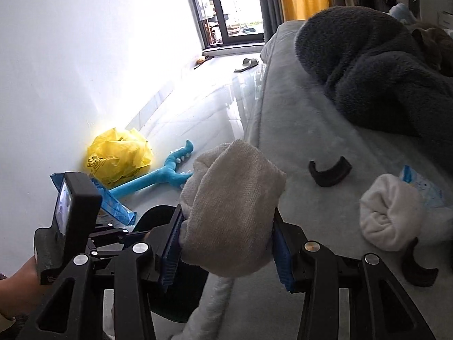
(1) Please determine how far apart the balled white cloth near (231, 196) and the dark fleece blanket near (365, 59) are. No need to be exact.
Solution: about 10 in
(2) Does a 0.9 in opening suffice to grasp the balled white cloth near (231, 196) across its width? Yes or no?
Solution: no
(3) Does the balled white cloth near (231, 196) or the dark fleece blanket near (365, 59) sit farther from the camera?
Solution: the dark fleece blanket
